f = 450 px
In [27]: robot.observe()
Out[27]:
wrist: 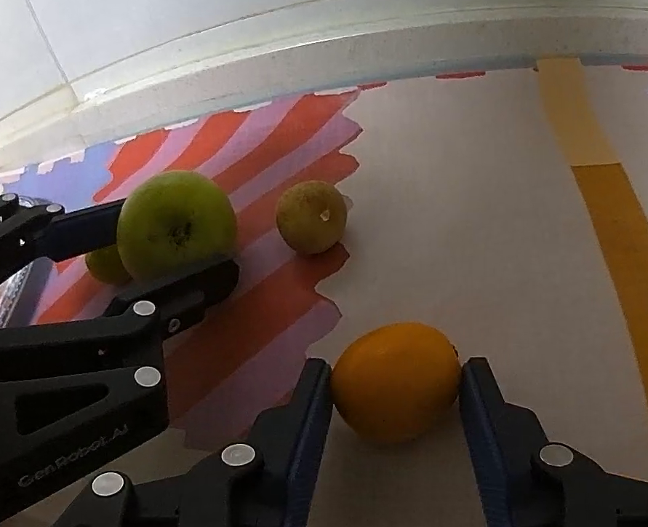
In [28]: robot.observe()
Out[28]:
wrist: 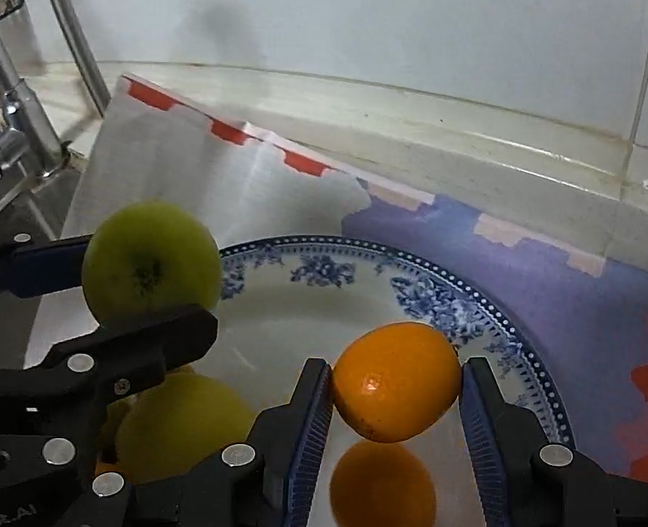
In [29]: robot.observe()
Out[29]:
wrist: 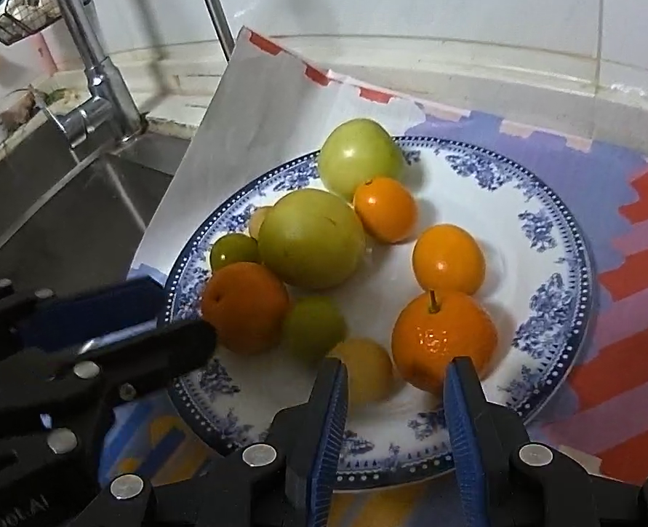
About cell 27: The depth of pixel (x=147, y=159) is 27cm.
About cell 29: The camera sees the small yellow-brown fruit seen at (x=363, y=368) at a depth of 17cm.
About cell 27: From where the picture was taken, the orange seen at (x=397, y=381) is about 10cm away.
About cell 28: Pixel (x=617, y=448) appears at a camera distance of 13cm.
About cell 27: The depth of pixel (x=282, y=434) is 8cm.
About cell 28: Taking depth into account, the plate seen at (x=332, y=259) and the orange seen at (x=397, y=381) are 11cm apart.
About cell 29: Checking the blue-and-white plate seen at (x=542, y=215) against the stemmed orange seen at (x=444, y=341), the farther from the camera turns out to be the blue-and-white plate.
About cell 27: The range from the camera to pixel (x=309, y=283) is 17cm.
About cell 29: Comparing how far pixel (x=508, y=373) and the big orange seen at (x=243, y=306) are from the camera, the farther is the big orange seen at (x=243, y=306).
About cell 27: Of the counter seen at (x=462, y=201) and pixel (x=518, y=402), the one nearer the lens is pixel (x=518, y=402).
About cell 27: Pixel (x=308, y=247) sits 17cm from the camera.
